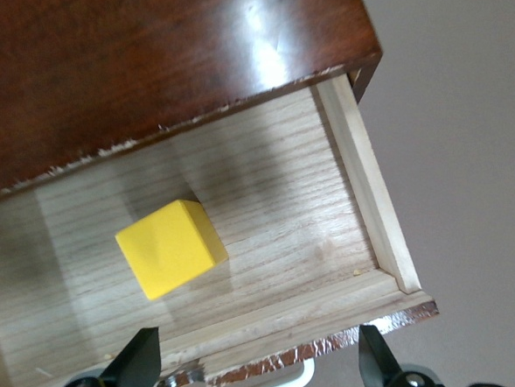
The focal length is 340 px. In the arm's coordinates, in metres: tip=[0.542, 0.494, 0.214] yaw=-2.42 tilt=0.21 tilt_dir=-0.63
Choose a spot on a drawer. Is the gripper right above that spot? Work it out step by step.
Drawer: at (282, 172)
Spot straight below the gripper: (272, 297)
Gap right in the image ≈ 0.009 m
Gap up in the image ≈ 0.096 m
Image right, in the arm's axes = (cos(yaw), sin(yaw)) = (cos(-2.42), sin(-2.42)) = (-0.751, -0.661)
Image up, in the arm's axes = (-sin(yaw), cos(yaw)) = (0.661, -0.751)
Move = gap right * image right + gap up * image up = 0.009 * (-0.751, -0.661) + 0.096 * (0.661, -0.751) = (0.057, -0.078) m
Target = tip + move = (0.542, 0.494) + (0.057, -0.078) = (0.599, 0.416) m
Distance to move = sqrt(0.057^2 + (-0.078)^2) = 0.097 m
Lined up (within 0.02 m)? 0.097 >= 0.02, so no
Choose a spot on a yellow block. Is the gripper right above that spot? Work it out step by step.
Yellow block: at (171, 246)
Spot straight below the gripper: (272, 297)
Gap right in the image ≈ -0.060 m
Gap up in the image ≈ 0.041 m
Image right, in the arm's axes = (cos(yaw), sin(yaw)) = (cos(-2.42), sin(-2.42)) = (-0.751, -0.661)
Image up, in the arm's axes = (-sin(yaw), cos(yaw)) = (0.661, -0.751)
Move = gap right * image right + gap up * image up = -0.060 * (-0.751, -0.661) + 0.041 * (0.661, -0.751) = (0.072, 0.009) m
Target = tip + move = (0.542, 0.494) + (0.072, 0.009) = (0.614, 0.503) m
Distance to move = sqrt(0.072^2 + 0.009^2) = 0.073 m
Lined up (within 0.02 m)? 0.073 >= 0.02, so no
